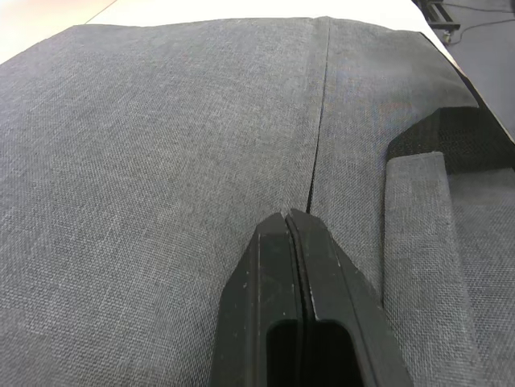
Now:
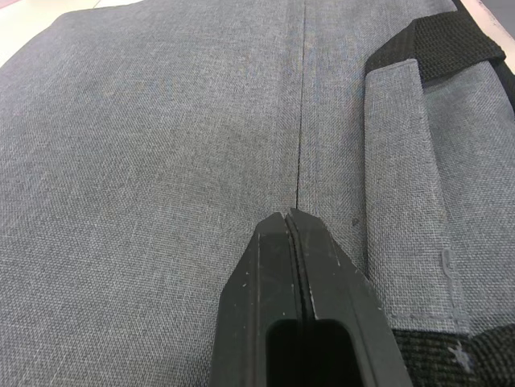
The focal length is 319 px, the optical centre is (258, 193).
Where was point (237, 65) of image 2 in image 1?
[251, 114]
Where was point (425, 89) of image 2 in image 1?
[448, 175]
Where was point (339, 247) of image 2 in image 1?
on the gripper
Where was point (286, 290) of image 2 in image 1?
on the gripper
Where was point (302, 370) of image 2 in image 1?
on the gripper
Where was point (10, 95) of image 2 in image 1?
out of view
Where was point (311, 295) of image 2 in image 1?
on the gripper
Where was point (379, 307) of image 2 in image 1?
on the gripper
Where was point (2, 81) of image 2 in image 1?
out of view
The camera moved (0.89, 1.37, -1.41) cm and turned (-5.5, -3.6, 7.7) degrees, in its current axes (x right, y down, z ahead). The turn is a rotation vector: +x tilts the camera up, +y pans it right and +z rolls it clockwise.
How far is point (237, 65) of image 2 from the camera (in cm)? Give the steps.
In image 1: (251, 114)
Lens distortion: small
Corrected for the turn = (251, 114) rotated by (5.5, 3.6, -7.7) degrees = (258, 81)
Parallax in x = 258 - 237 = 21 px
Pixels from centre = 258 - 258 = 0 px
Depth = (focal length * move right - pixels from centre * move ahead) / parallax = (319 * 0.89 - 0 * (-1.41)) / 21 = (283.91 - 0) / 21 = 283.91 / 21 = 13.5 cm
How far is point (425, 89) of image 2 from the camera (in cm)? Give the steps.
In image 1: (448, 175)
Lens distortion: small
Corrected for the turn = (448, 175) rotated by (5.5, 3.6, -7.7) degrees = (473, 114)
Parallax in x = 473 - 425 = 48 px
Pixels from centre = 473 - 258 = 215 px
Depth = (focal length * move right - pixels from centre * move ahead) / parallax = (319 * 0.89 - 215 * (-1.41)) / 48 = (283.91 - (-303.15)) / 48 = 587.06 / 48 = 12.2 cm
